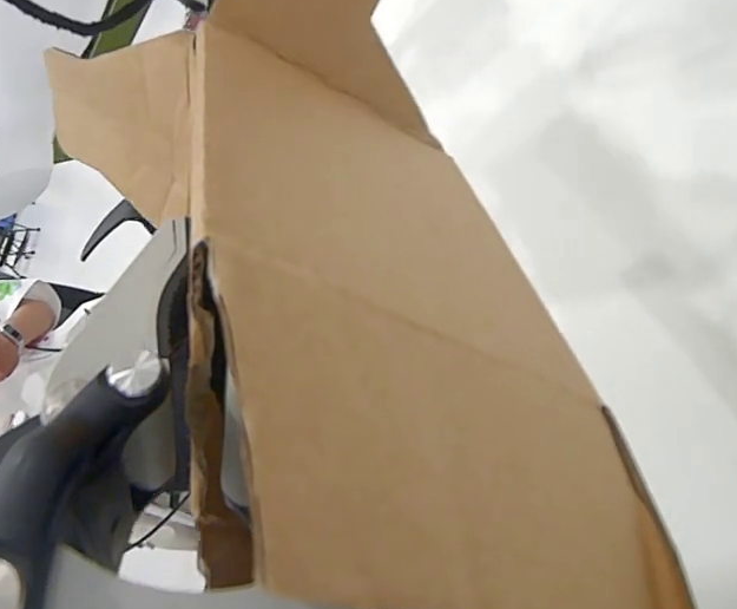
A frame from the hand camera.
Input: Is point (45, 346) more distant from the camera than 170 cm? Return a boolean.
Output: False
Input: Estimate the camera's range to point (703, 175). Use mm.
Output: 260 mm
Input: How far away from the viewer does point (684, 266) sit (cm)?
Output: 26.2 cm
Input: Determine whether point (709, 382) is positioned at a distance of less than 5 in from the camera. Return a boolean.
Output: False
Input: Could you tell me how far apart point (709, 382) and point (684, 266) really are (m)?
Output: 0.047 m
